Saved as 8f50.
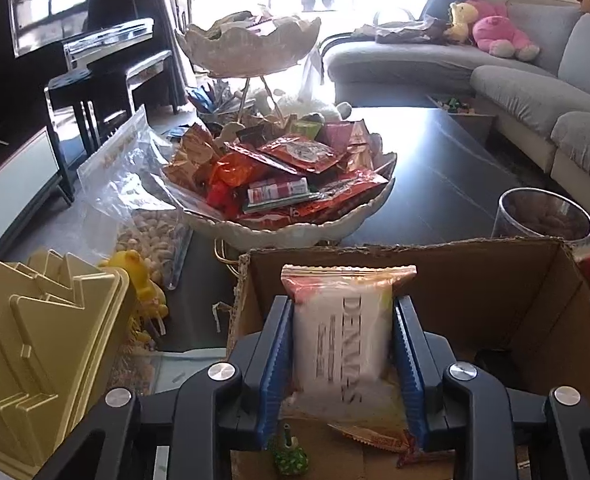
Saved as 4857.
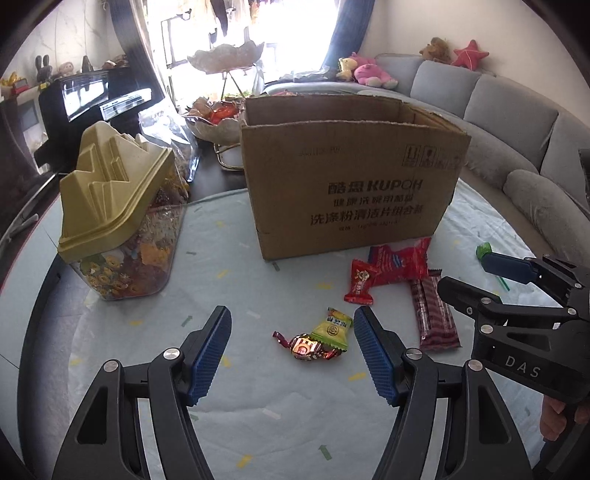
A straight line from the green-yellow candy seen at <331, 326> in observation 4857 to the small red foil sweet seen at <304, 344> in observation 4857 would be 0.03 m long.
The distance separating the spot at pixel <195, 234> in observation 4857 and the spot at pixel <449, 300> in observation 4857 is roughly 0.30 m.
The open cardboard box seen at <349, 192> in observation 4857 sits 0.20 m from the camera.
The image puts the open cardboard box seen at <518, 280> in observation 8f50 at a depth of 0.23 m.
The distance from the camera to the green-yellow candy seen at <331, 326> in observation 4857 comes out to 0.18 m.
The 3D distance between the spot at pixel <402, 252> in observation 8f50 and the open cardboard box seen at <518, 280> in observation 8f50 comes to 0.10 m.
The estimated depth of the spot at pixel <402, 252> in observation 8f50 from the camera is 0.22 m.
